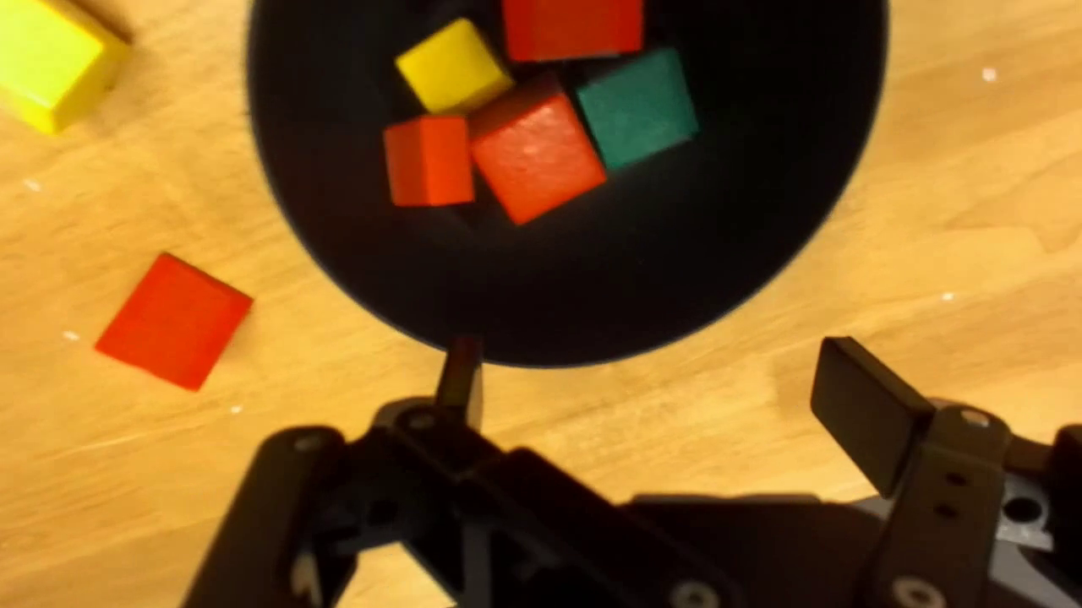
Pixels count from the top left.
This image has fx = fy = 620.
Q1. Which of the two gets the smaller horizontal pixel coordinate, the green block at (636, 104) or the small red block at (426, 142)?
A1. The small red block.

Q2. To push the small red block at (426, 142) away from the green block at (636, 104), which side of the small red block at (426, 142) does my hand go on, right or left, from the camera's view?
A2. Right.

